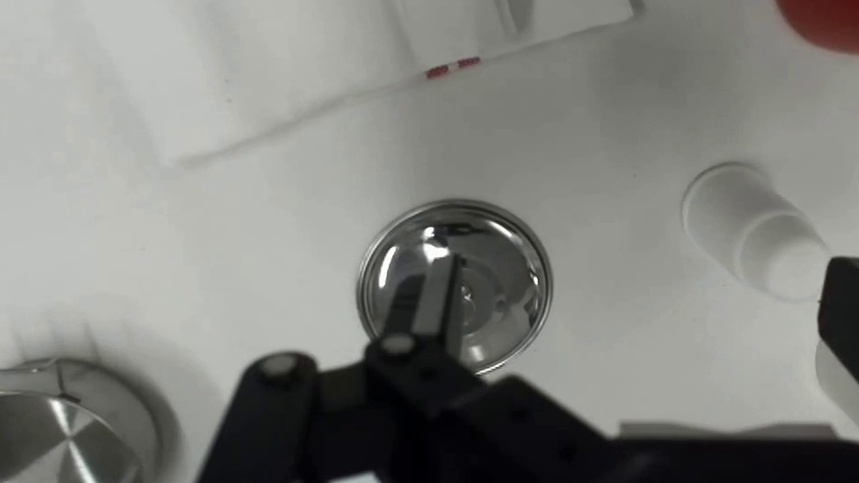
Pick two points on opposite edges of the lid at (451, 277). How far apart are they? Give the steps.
True size ≈ 9.2 cm
Opposite edges: (368, 250), (547, 309)
Size in the image = √((547 − 368)² + (309 − 250)²) = 188 px
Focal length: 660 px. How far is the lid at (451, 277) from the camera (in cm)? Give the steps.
Distance from the camera = focal length × true size ÷ size in the image = 660 × 9.2 ÷ 188 = 32.3 cm
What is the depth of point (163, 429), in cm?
32.5
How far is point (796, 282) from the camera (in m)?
0.260
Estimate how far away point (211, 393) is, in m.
0.322
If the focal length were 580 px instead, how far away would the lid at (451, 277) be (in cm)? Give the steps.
Distance from the camera = focal length × true size ÷ size in the image = 580 × 9.2 ÷ 188 = 28.4 cm
